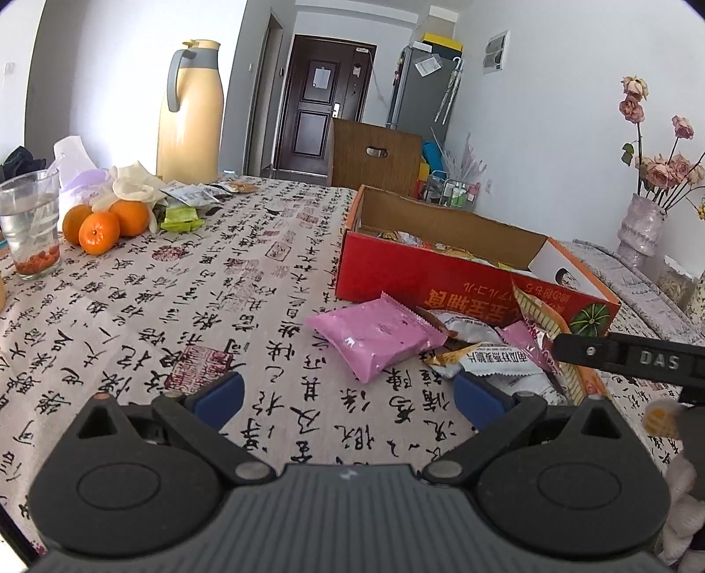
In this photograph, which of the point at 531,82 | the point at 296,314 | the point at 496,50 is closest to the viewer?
the point at 296,314

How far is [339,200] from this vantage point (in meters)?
0.656

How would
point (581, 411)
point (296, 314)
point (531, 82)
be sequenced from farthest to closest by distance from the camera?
1. point (531, 82)
2. point (296, 314)
3. point (581, 411)

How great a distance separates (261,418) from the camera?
0.606 feet

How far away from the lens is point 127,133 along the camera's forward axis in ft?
7.368

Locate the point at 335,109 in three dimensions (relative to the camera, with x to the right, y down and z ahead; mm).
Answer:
(-214, -2645, 4196)

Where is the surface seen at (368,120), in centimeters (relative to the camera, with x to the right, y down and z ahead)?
(26.7, -249.4, 428.2)

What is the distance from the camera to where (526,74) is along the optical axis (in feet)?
4.681

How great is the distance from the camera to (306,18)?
3.413 m

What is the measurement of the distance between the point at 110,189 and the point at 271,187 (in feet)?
1.240

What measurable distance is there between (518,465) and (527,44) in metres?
2.301

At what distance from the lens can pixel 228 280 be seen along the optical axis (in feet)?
1.030

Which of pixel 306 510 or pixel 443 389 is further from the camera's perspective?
pixel 443 389

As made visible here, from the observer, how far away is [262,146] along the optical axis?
146.47 inches

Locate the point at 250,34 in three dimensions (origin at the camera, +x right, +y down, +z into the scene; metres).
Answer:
(-0.899, -2.342, 2.192)

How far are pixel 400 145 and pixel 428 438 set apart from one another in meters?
1.273

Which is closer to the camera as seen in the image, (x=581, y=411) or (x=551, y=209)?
(x=581, y=411)

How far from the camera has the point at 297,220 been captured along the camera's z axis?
493 millimetres

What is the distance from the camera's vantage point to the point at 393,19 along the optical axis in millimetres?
3287

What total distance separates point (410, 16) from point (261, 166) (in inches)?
116.80

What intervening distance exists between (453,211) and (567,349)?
36.6 cm

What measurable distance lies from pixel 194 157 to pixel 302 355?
1.716 feet

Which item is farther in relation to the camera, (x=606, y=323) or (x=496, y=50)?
(x=496, y=50)
